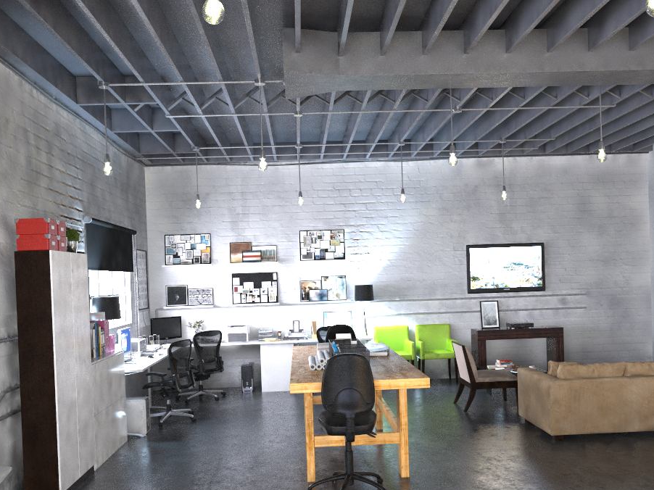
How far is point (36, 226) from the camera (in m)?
5.18
